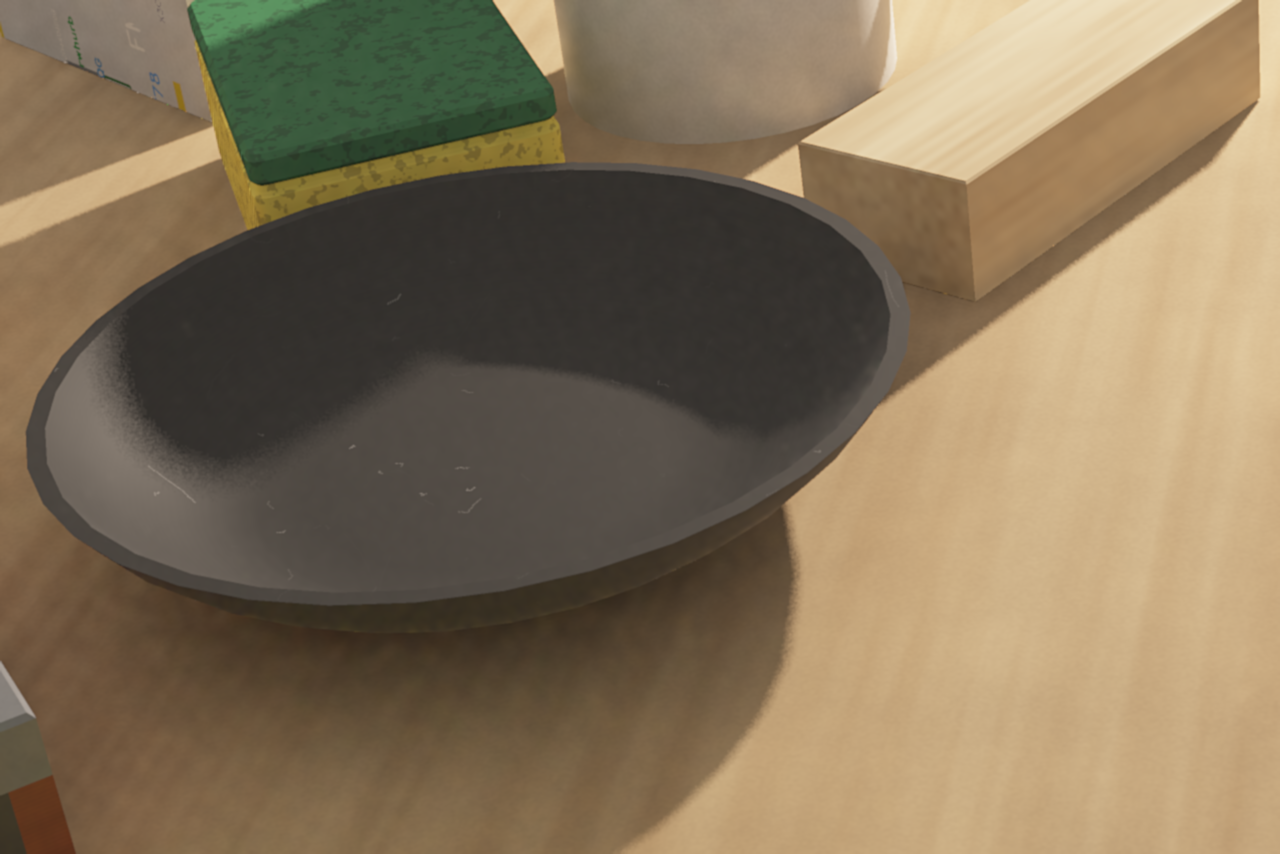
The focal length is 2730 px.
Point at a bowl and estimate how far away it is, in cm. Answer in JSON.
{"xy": [469, 394], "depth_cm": 45.1}
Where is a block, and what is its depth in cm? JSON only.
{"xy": [1030, 131], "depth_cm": 46.7}
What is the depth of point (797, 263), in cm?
44.5
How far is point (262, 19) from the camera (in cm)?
53.0
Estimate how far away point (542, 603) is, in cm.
36.8
